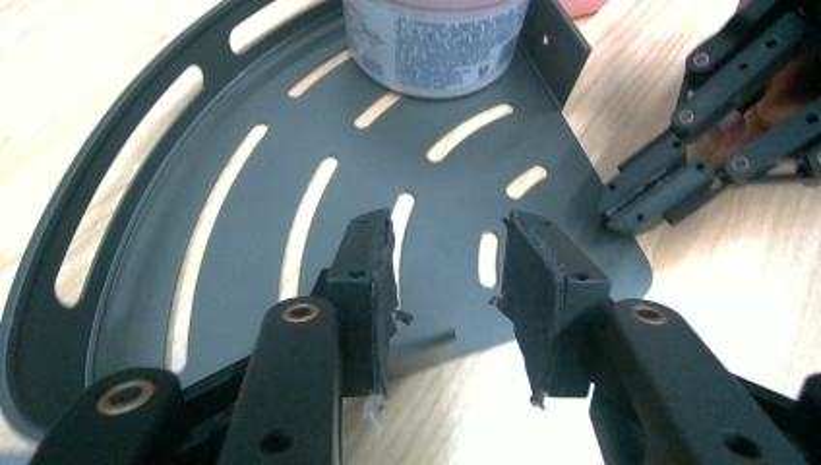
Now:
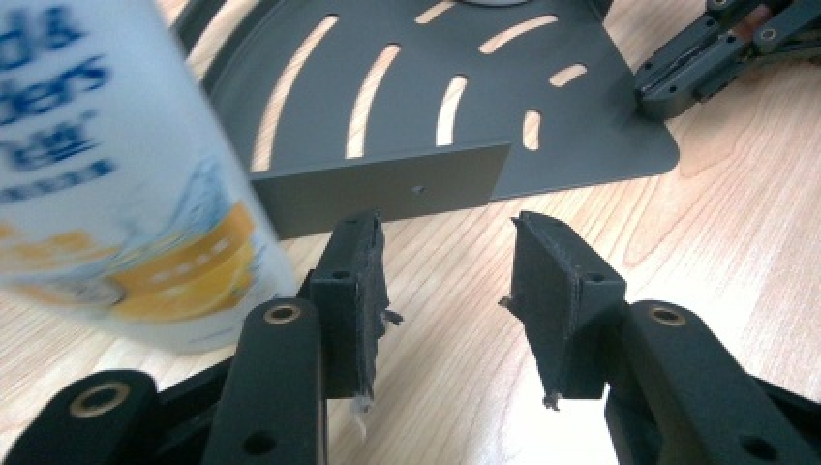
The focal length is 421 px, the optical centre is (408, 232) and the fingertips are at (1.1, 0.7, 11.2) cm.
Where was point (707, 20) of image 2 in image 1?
[674, 140]
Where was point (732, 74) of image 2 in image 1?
[704, 199]
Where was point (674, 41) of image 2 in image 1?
[639, 159]
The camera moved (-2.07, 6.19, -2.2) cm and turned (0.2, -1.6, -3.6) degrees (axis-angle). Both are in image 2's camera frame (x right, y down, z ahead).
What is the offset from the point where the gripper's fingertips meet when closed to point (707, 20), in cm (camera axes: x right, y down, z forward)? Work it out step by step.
In image 1: (674, 140)
Lens distortion: small
Corrected for the turn = (674, 140) rotated by (-0.2, 1.6, 3.6) degrees = (696, 157)
Shift in y = 157 - 20 = 137 px
Pixels from centre = 157 - 232 = -75 px
Depth = (focal length · move down - pixels from centre · move ahead) / shift = (421 · 6.19 - (-75) · (-2.2)) / 137 = (2605.99 - 165) / 137 = 2440.99 / 137 = 17.8 cm
Right of the camera ≈ 12.8 cm
Down from the camera ≈ -9.1 cm
From the fingertips = (right, down, depth) - fingertips = (12.8, -9.1, 17.8) - (1.1, 0.7, 11.2) = (11.7, -9.8, 6.6) cm
Is that point where the fingertips would close? no
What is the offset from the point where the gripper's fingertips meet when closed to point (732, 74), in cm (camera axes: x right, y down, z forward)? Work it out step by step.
In image 1: (704, 199)
Lens distortion: small
Corrected for the turn = (704, 199) rotated by (-0.2, 1.6, 3.6) degrees = (723, 219)
Shift in y = 219 - 74 = 145 px
Pixels from centre = 219 - 232 = -13 px
Depth = (focal length · move down - pixels from centre · move ahead) / shift = (421 · 6.19 - (-13) · (-2.2)) / 145 = (2605.99 - 28.6) / 145 = 2577.39 / 145 = 17.8 cm
Right of the camera ≈ 13.9 cm
Down from the camera ≈ -6.7 cm
From the fingertips = (right, down, depth) - fingertips = (13.9, -6.7, 17.8) - (1.1, 0.7, 11.2) = (12.8, -7.4, 6.6) cm
Is that point where the fingertips would close? no
